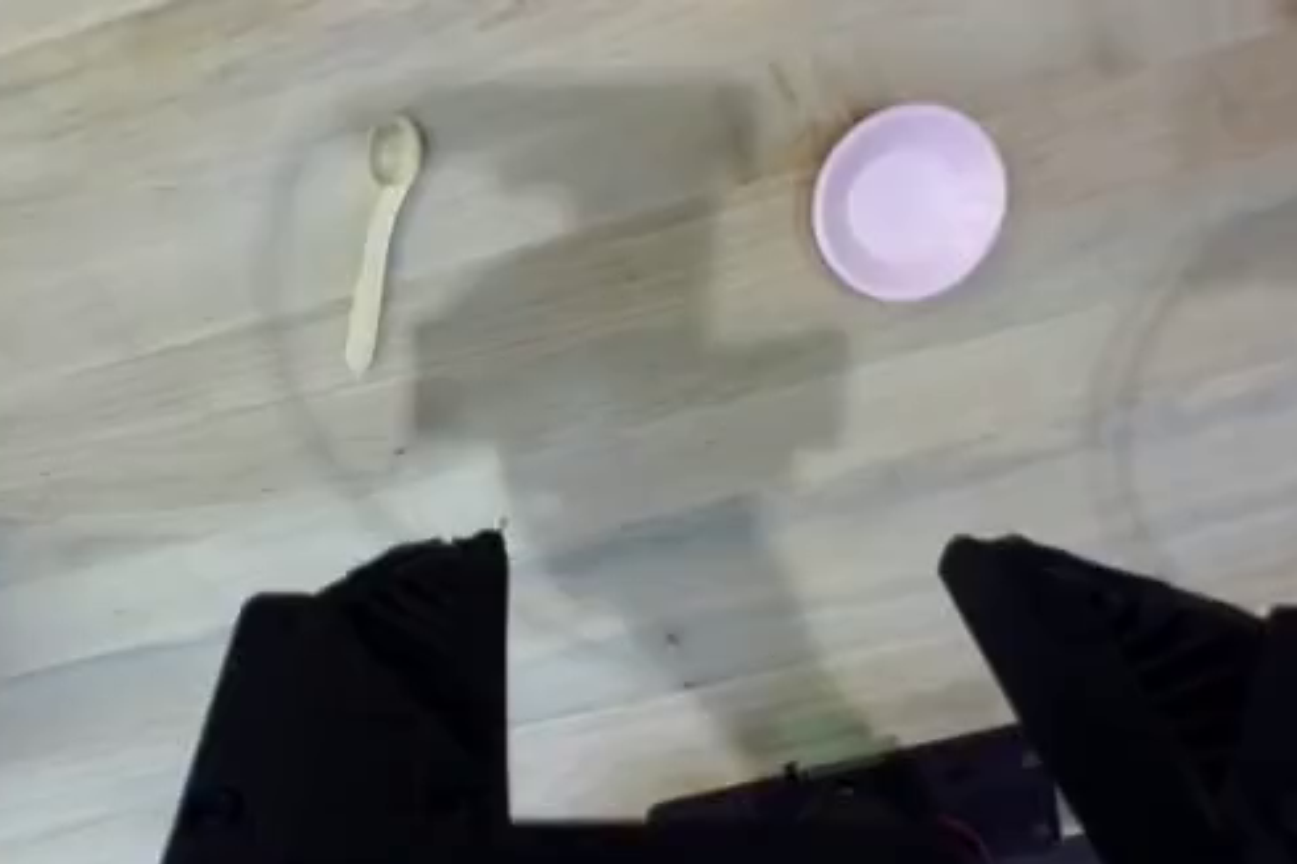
**Question:** In the real world, how wide is the small oval bowl?
**Answer:** Approximately 3.2 inches

**Question:** What's the range from the camera to the small oval bowl?
**Answer:** Approximately 16.2 inches

